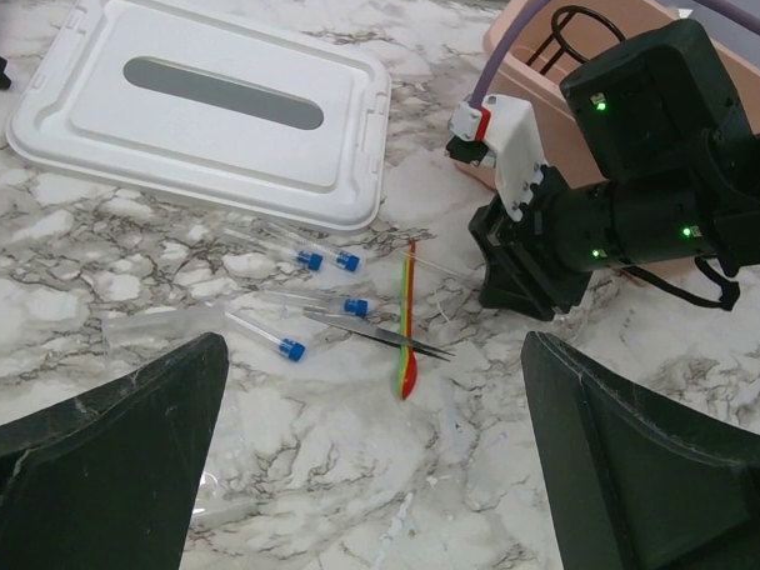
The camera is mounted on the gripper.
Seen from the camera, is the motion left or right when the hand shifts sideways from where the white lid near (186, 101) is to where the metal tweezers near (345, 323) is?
right

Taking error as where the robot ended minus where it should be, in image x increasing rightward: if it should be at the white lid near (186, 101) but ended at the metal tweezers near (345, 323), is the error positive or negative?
positive

